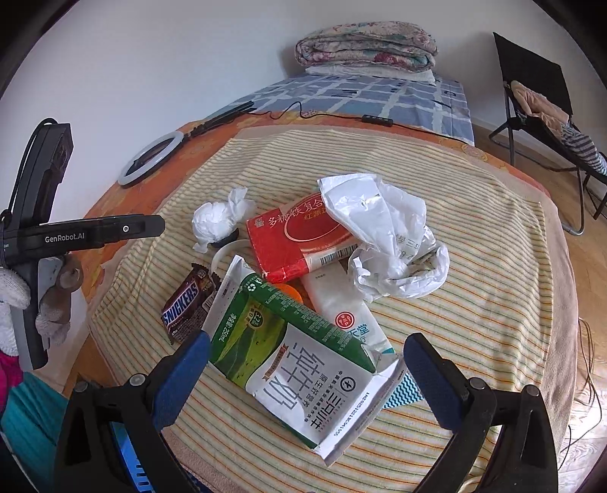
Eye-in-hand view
1. Quick check: how far is the point at <407, 174> from the point at <175, 338>? In millimetres, please.
341 millimetres
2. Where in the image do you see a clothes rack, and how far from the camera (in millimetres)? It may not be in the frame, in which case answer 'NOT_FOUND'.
NOT_FOUND
3. What depth does the camera see the milk carton at <304, 364> at? In millimetres, please. It may not be in the frame, in which case answer 'NOT_FOUND'.
135 millimetres
